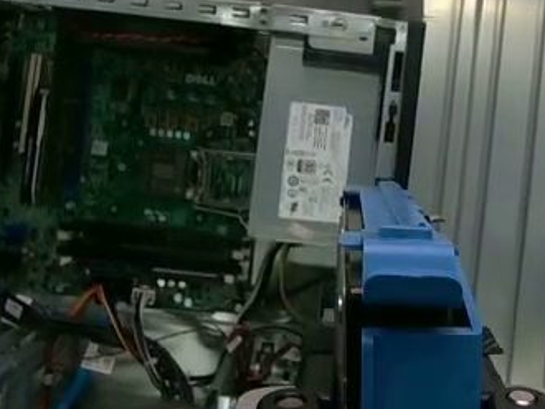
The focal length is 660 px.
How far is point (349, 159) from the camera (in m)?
0.439
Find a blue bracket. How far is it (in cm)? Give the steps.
Position in the image: (423, 329)
Opposite edges: (362, 339), (480, 329)
Size in pixels = √((480 − 362)² + (339 − 329)²) = 118 px
Real size ≈ 2.2 cm
Depth = focal length × real size ÷ size in pixels = 660 × 2.2 ÷ 118 = 12.3 cm
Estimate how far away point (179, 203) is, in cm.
57.4
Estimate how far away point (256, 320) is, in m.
0.574
